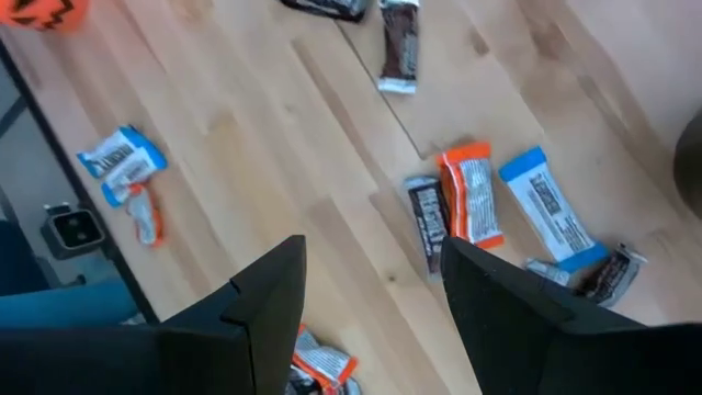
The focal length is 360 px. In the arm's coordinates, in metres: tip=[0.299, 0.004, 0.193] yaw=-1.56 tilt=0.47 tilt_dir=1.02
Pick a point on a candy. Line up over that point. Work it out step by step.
Candy: pixel (472, 203)
Spot straight below the gripper: (456, 196)
Error right in the image ≈ 0.012 m
Error up in the image ≈ -0.006 m
Image right, in the arm's axes = (cos(yaw), sin(yaw)) = (cos(-1.56), sin(-1.56)) = (0.011, -1.000)
Image up, in the arm's axes = (-sin(yaw), cos(yaw)) = (1.000, 0.011)
Move = error right · image right + error up · image up = 0.012 · (0.011, -1.000) + (-0.006) · (1.000, 0.011) = (-0.006, -0.012) m
Target = tip + move = (0.299, 0.004) + (-0.006, -0.012) = (0.293, -0.008) m
Length of the move = √((-0.006)² + (-0.012)²) = 0.013 m
Lined up before the move (within 0.02 m)? 0.013 < 0.02, so yes
